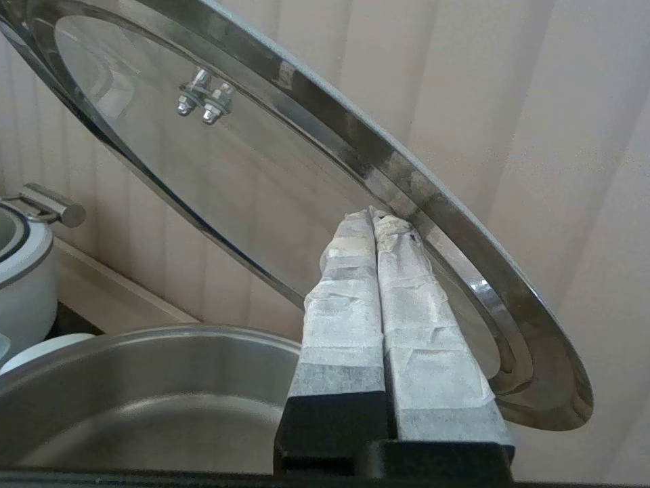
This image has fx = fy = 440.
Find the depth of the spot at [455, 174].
0.309 metres
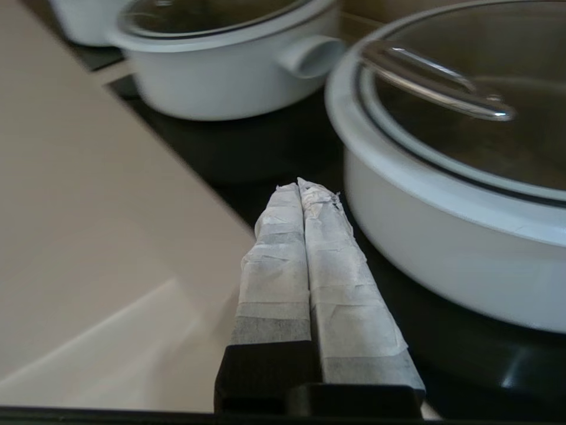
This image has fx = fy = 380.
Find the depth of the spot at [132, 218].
0.396 metres
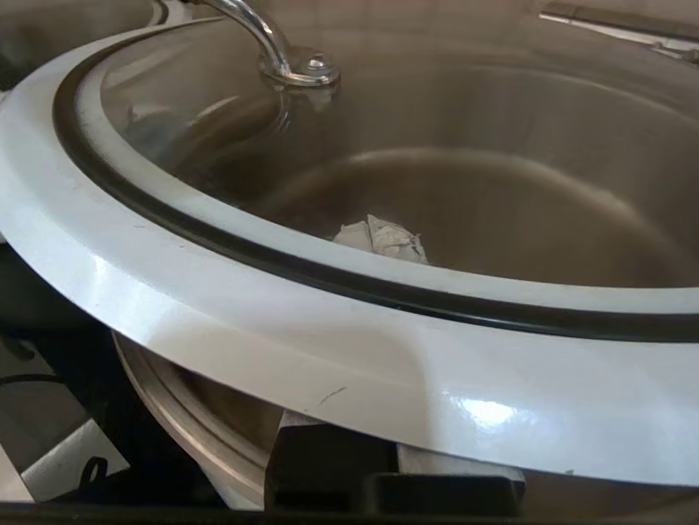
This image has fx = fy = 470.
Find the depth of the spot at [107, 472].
0.224 metres
